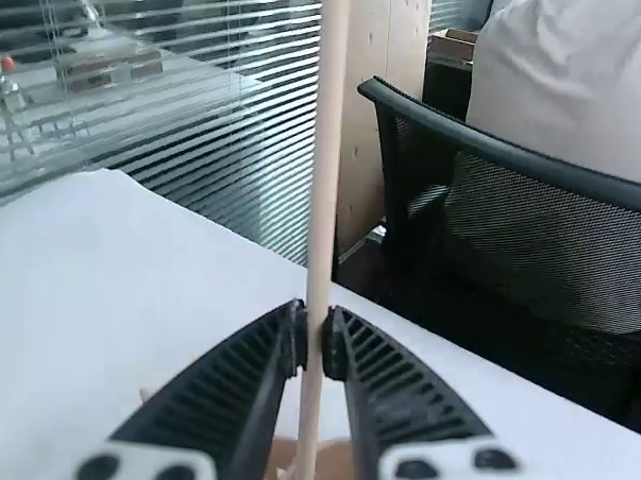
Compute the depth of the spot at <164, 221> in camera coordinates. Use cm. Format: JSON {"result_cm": 61.5}
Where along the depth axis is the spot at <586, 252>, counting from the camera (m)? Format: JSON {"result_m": 0.581}
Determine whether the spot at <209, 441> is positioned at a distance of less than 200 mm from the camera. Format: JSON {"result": true}
